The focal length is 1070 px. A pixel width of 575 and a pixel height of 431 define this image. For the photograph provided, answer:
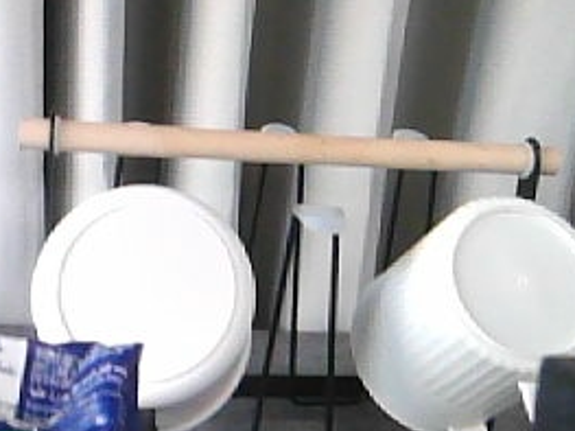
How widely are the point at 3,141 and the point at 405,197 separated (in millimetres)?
241

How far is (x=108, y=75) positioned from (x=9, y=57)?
0.054 metres

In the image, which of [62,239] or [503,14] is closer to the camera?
[62,239]

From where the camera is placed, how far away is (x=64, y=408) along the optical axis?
0.241 metres

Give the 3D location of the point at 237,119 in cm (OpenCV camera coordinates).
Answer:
(-2.9, -5.5, 60.8)

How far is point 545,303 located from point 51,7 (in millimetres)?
317

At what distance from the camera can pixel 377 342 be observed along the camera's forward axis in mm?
480

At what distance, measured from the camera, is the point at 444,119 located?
2.220 ft

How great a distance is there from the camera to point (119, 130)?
47.7 cm

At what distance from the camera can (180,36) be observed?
0.603 metres

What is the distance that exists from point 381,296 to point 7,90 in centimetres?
24.7

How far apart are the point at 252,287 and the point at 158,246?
4.1 centimetres

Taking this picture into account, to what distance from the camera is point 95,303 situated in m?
0.417

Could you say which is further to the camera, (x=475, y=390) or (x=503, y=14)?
(x=503, y=14)

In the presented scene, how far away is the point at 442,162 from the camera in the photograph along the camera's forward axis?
493 mm

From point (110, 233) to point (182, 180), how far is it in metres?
0.181

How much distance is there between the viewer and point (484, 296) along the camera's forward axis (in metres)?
0.432

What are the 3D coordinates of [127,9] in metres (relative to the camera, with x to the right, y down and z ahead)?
(-0.089, -0.115, 0.594)

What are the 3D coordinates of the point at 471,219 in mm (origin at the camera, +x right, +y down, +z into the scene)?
(76, 2, 445)

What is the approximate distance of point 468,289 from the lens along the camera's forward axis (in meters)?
0.433
